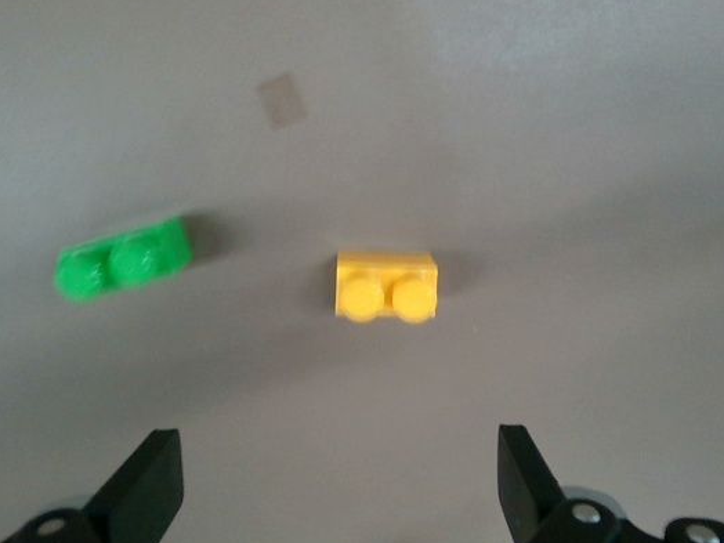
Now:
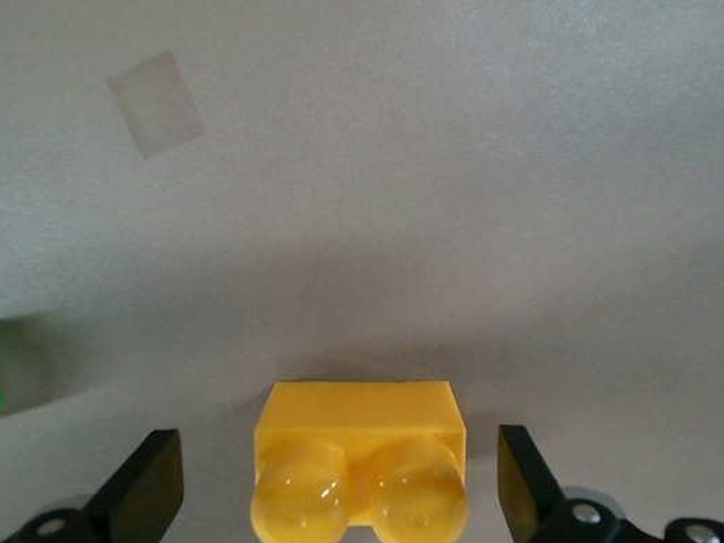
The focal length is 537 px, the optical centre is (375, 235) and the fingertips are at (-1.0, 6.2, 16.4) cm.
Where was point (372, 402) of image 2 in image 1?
[391, 259]
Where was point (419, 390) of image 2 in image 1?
[415, 256]
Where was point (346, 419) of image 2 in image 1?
[379, 265]
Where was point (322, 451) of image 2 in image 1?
[368, 276]
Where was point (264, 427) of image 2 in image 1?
[340, 266]
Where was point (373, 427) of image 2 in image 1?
[392, 268]
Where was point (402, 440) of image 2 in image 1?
[407, 273]
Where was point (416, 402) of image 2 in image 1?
[413, 259]
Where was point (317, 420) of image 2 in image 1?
[364, 265]
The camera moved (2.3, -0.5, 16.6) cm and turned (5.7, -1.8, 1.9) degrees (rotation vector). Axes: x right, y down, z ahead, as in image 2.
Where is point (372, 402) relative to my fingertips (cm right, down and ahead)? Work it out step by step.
Match in image 1: (391, 259)
Lens distortion: small
With the camera's turn undone = (391, 259) rotated by (-5.7, 1.8, -1.9) degrees = (410, 312)
Parallax in y = 312 - 402 = -90 px
Pixels from centre = 312 - 235 = 77 px
Depth = (focal length · move down - pixels from centre · move ahead) / parallax = (537 · (-0.5) - 77 · 16.6) / (-90) = (-268.5 - 1278.2) / (-90) = -1546.7 / (-90) = 17.2 cm
Right of the camera = (x - centre x) · depth / focal length = (372 - 375) · 17.2 / 537 = -0.1 cm
Down from the camera = (y - centre y) · depth / focal length = (402 - 235) · 17.2 / 537 = 5.3 cm
Offset = (right, down, depth) - fingertips = (-0.1, 5.3, 17.2) - (-1.0, 6.2, 16.4) = (0.9, -0.9, 0.8) cm
Would closing now pinch that exact spot? maybe
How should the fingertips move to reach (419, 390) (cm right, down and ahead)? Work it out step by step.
Match in image 1: (415, 256)
Lens distortion: small
With the camera's turn undone = (415, 256) rotated by (-5.7, 1.8, -1.9) degrees = (434, 308)
Parallax in y = 308 - 390 = -82 px
Pixels from centre = 308 - 235 = 73 px
Depth = (focal length · move down - pixels from centre · move ahead) / parallax = (537 · (-0.5) - 73 · 16.6) / (-82) = (-268.5 - 1211.8) / (-82) = -1480.3 / (-82) = 18.1 cm
Right of the camera = (x - centre x) · depth / focal length = (419 - 375) · 18.1 / 537 = 1.5 cm
Down from the camera = (y - centre y) · depth / focal length = (390 - 235) · 18.1 / 537 = 5.2 cm
Offset = (right, down, depth) - fingertips = (1.5, 5.2, 18.1) - (-1.0, 6.2, 16.4) = (2.5, -1.0, 1.7) cm
Would closing now pinch that exact spot? no
